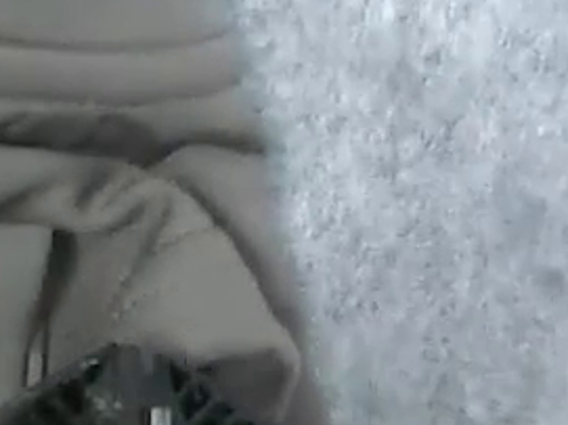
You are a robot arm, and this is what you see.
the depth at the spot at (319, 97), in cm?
roughly 16.9 cm
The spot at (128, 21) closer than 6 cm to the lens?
no
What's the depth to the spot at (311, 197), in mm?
roughly 171 mm
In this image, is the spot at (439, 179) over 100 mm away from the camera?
yes
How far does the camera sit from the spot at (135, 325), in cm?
roughly 13.4 cm
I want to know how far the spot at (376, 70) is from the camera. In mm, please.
roughly 172 mm
